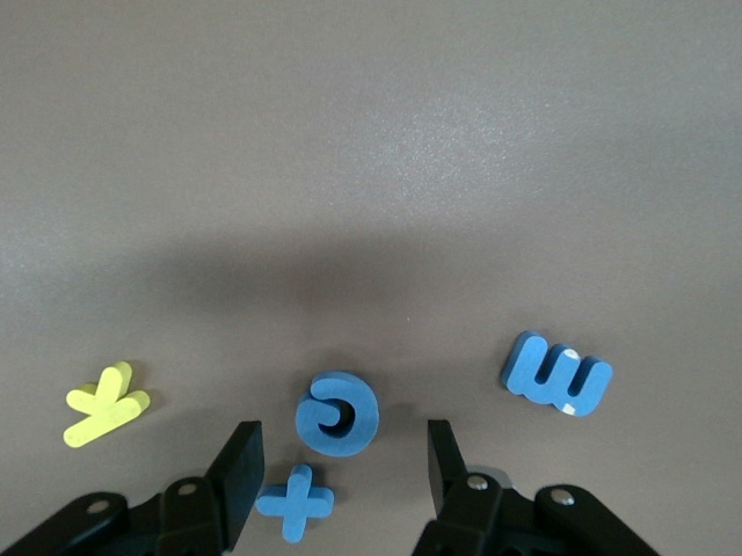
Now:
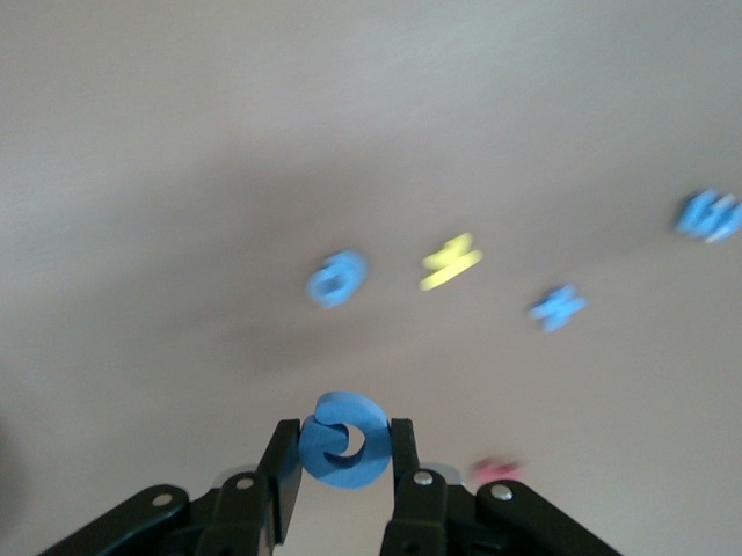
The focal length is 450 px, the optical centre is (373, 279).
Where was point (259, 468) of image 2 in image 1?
on the gripper
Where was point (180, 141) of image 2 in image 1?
out of view
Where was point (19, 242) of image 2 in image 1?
out of view
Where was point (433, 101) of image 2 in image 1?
[75, 143]
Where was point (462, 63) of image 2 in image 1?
[120, 88]
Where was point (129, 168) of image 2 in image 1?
out of view
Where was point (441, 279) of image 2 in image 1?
[86, 435]
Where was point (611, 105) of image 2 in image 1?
[374, 176]
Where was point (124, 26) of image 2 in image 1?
out of view
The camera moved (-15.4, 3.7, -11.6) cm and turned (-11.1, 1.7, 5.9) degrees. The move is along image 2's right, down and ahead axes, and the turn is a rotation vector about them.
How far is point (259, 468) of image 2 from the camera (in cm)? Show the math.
In image 1: it moves with the camera, so can't triangulate
Estimated depth ~ 12.6 cm
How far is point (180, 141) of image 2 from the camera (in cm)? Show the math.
In image 1: out of view, so can't triangulate
Estimated depth ~ 26.2 cm
